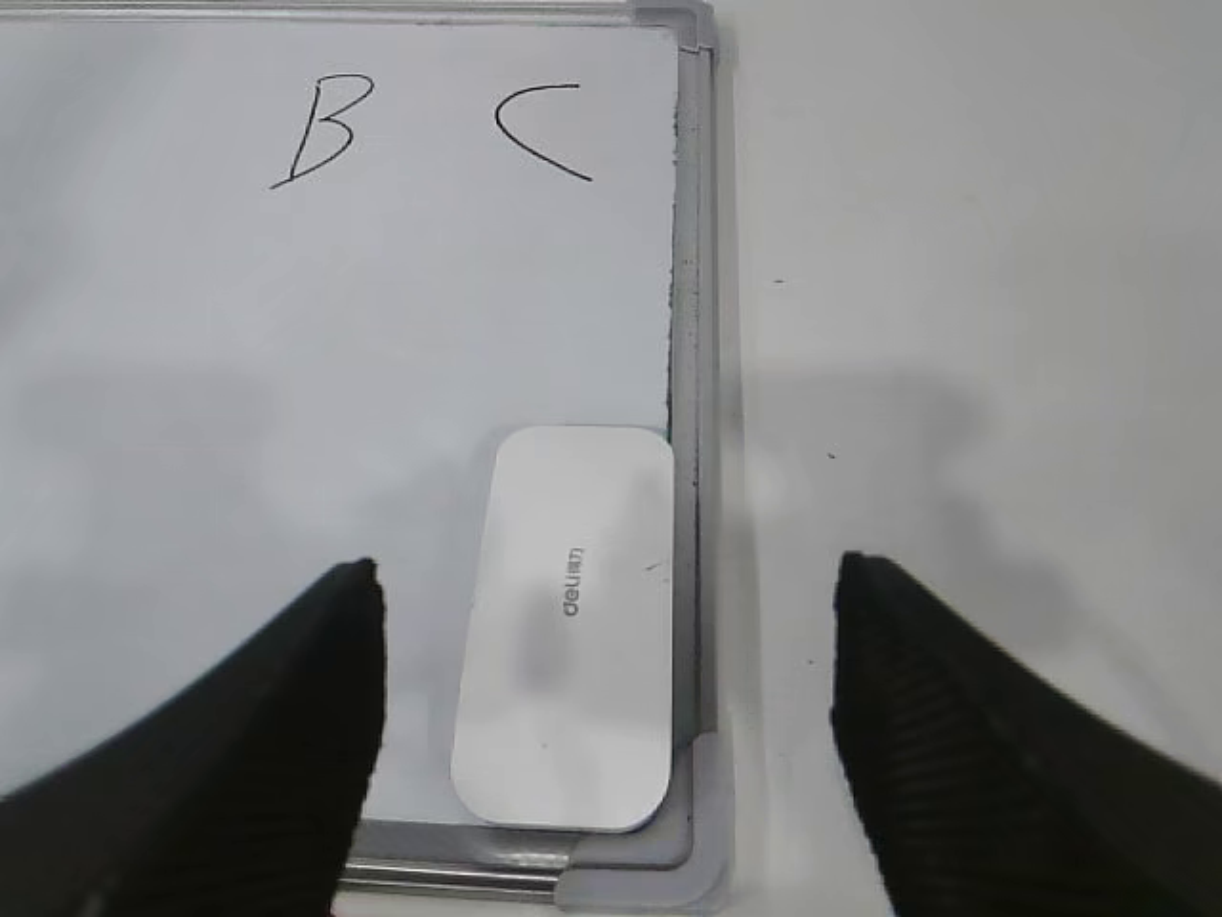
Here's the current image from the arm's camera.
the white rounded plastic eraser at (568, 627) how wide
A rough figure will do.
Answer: 0.06 meters.
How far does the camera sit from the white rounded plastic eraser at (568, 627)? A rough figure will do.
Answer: 0.28 meters.
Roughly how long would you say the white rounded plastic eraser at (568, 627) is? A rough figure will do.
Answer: 0.13 meters.
